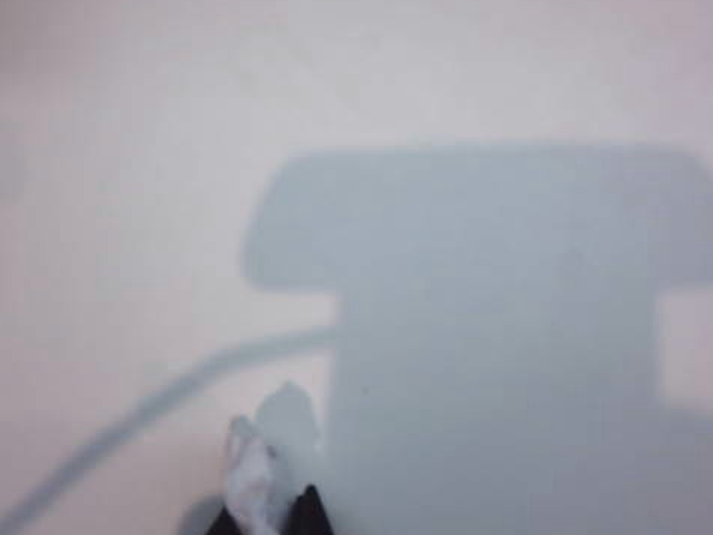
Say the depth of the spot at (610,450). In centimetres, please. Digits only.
11.2
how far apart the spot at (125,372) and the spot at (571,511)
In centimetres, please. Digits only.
7.9
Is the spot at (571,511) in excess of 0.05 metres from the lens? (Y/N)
Y
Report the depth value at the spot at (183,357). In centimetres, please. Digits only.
12.0
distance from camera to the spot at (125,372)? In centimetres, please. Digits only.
12.1
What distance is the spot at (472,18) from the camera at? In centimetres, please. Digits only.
12.8
